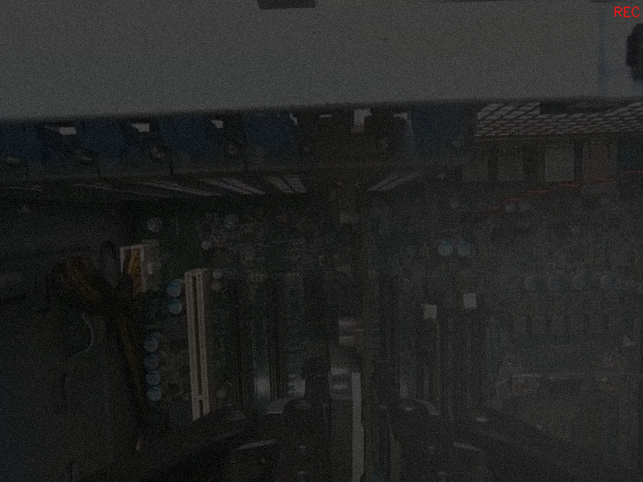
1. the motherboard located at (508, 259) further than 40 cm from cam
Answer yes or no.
No
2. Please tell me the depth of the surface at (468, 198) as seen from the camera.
21.6 cm
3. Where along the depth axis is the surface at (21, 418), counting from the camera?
14.3 cm
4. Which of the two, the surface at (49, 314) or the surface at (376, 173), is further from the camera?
The surface at (49, 314)
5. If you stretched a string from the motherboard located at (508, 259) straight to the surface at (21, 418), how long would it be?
22.9 cm
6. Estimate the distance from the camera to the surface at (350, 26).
6.8 cm
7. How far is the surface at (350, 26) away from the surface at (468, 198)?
16.6 cm
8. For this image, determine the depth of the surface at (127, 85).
6.8 cm
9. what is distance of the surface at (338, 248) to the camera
22.0 cm
